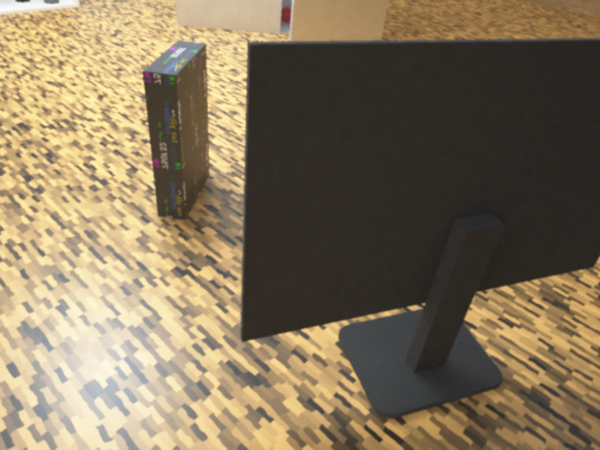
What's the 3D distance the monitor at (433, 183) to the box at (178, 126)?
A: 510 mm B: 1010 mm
A

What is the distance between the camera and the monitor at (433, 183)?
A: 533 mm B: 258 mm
A

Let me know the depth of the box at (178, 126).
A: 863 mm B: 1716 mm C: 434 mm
A

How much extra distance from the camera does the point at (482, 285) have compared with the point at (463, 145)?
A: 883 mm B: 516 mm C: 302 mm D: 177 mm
D

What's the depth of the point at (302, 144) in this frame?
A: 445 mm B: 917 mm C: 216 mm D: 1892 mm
A

